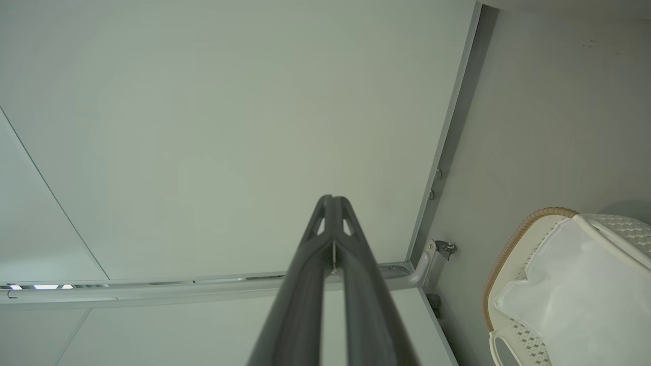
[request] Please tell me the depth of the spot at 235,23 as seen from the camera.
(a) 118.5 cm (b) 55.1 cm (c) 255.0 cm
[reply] b
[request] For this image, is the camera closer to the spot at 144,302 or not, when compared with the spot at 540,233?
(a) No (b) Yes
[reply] a
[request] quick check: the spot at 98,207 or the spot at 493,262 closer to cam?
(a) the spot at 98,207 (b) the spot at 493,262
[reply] b
